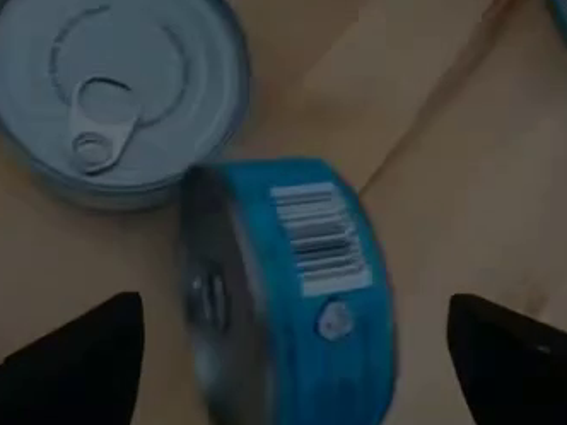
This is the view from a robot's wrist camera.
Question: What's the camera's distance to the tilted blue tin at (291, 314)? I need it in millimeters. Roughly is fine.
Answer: 118 millimetres.

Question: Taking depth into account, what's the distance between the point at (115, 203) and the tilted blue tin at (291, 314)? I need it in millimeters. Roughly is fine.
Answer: 81 millimetres.

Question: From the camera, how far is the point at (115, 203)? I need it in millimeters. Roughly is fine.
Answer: 172 millimetres.

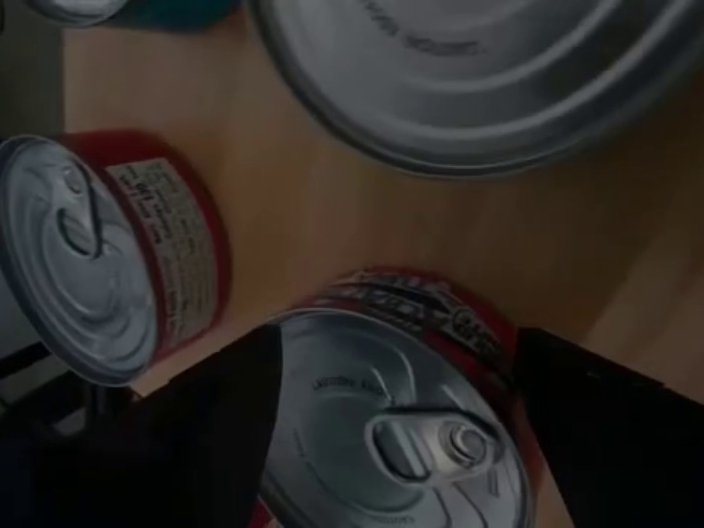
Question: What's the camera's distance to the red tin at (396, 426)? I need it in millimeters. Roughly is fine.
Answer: 108 millimetres.

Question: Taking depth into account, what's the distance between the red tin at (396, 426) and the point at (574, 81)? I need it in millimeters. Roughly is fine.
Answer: 78 millimetres.

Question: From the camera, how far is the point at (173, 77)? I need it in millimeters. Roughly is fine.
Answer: 153 millimetres.

